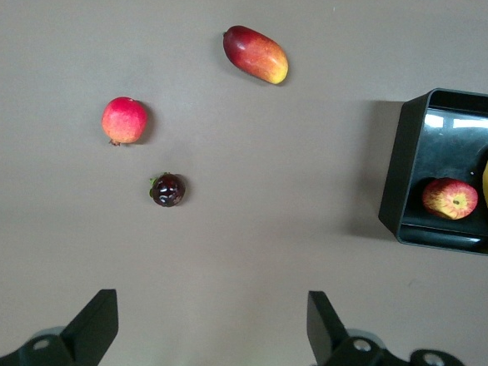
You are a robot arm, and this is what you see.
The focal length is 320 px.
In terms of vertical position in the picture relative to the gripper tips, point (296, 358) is further down.
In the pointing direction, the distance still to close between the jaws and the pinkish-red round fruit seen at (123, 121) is 0.38 m.
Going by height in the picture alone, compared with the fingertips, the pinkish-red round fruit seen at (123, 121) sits higher.
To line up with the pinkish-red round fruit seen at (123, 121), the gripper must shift left.
